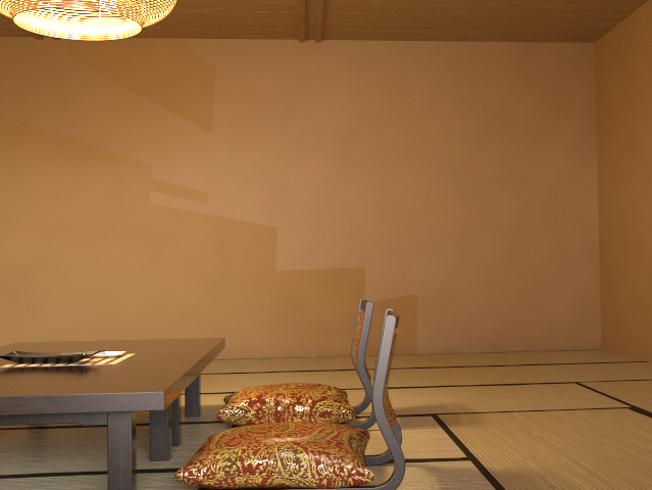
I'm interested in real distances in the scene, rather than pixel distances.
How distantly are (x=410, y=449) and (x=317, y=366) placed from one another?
3.00 meters

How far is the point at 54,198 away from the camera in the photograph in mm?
7099

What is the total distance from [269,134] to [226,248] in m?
0.96

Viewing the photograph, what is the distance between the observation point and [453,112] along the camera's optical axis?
7195mm

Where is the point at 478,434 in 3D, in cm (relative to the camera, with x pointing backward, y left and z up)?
(-367, -62, -77)

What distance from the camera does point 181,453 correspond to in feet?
11.4

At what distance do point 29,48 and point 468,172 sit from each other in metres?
3.53

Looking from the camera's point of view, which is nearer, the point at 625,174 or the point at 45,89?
the point at 625,174

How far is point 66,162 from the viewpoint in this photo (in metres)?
7.11

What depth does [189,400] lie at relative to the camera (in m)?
4.33

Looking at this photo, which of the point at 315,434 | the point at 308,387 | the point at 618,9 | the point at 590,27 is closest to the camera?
the point at 315,434

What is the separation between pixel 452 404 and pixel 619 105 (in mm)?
3265

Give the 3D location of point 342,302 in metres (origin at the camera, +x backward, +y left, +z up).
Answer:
(-7.13, -0.13, -0.45)

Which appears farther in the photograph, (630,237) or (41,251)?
(41,251)

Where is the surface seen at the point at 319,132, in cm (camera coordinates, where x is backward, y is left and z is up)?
(-716, 4, 89)

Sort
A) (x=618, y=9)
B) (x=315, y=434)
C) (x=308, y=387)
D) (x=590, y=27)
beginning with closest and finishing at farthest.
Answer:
1. (x=315, y=434)
2. (x=308, y=387)
3. (x=618, y=9)
4. (x=590, y=27)

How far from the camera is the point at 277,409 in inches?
149

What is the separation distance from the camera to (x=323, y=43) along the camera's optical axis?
718cm

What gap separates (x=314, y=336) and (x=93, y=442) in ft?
11.4

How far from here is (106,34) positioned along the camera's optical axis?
3.96m

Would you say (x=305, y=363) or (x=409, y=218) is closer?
(x=305, y=363)

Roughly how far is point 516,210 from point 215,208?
94.0 inches

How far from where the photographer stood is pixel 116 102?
713 centimetres
